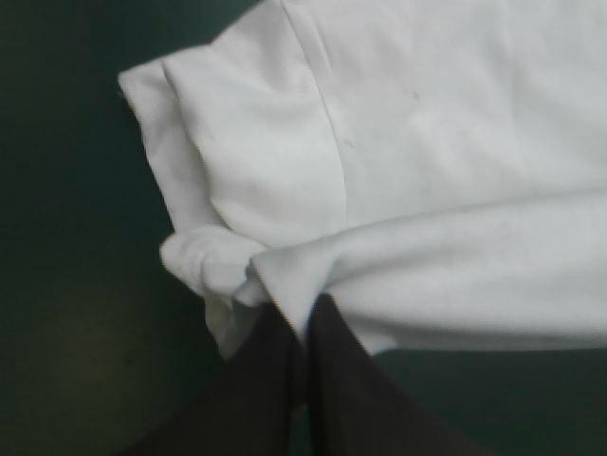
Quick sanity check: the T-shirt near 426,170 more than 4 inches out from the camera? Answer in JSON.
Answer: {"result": true}
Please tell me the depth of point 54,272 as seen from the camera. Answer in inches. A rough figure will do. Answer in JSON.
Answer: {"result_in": 9}
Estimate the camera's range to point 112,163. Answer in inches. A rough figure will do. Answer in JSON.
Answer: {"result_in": 9}
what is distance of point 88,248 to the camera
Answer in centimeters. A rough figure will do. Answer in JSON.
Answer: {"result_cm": 24}
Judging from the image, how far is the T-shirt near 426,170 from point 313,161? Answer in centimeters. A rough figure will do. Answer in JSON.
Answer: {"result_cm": 5}
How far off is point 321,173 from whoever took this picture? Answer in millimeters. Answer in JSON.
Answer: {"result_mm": 215}
